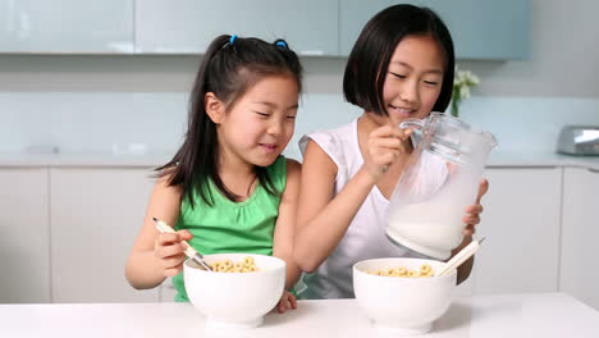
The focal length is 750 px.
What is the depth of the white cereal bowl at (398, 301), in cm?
93.0
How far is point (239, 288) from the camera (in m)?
0.929
